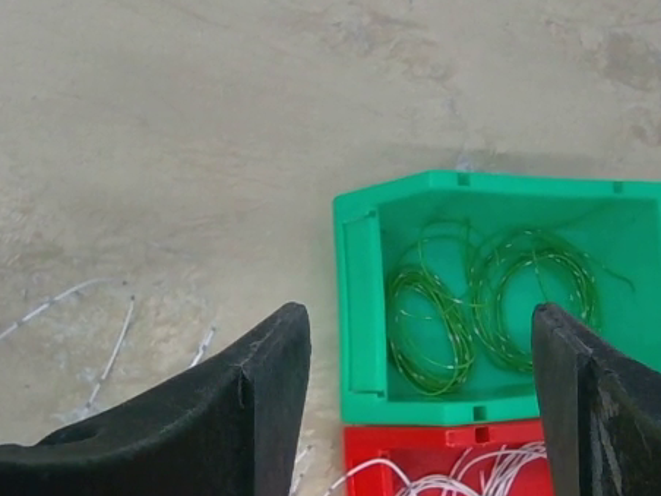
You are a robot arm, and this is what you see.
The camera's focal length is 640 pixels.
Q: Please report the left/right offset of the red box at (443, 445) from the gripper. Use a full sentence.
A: The side-to-side move that centers the gripper on the red box at (443, 445) is 0.9 cm to the right.
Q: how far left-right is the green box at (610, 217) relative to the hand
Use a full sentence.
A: Seen from the wrist camera, the green box at (610, 217) is offset from the fingertips by 10.8 cm to the right.
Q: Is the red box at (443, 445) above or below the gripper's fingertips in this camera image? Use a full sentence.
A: The red box at (443, 445) appears below the gripper's fingertips in the camera image.
